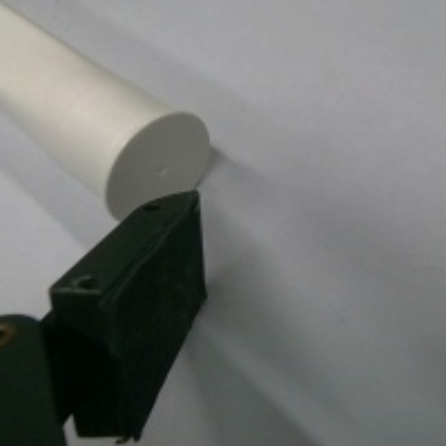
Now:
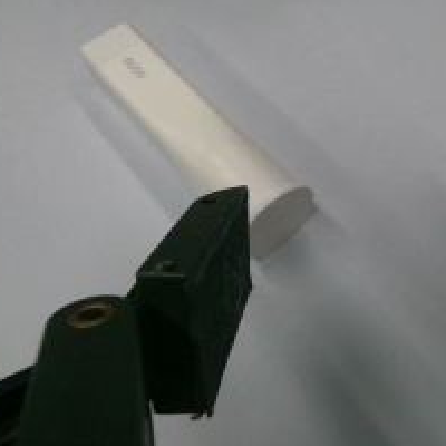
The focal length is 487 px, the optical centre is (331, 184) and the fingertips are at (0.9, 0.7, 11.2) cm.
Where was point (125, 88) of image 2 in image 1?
out of view
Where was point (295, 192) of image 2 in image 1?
[172, 122]
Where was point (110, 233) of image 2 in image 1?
out of view
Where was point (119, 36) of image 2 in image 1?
out of view
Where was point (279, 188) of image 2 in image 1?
[148, 117]
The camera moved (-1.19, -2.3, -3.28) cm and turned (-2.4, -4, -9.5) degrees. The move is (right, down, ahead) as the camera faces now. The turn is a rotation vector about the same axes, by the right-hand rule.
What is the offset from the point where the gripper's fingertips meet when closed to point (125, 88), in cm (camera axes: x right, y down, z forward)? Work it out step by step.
Match in image 1: out of view, so can't triangulate
Depth by eye ≈ 14.8 cm
Right of the camera = (x − centre x) × depth / focal length = (125 − 331) × 14.8 / 487 = -6.3 cm
Down from the camera = (y − centre y) × depth / focal length = (88 − 184) × 14.8 / 487 = -2.9 cm
Offset = (right, down, depth) − fingertips = (-6.3, -2.9, 14.8) − (0.9, 0.7, 11.2) = (-7.2, -3.6, 3.6) cm
Would closing now pinch that exact spot? no
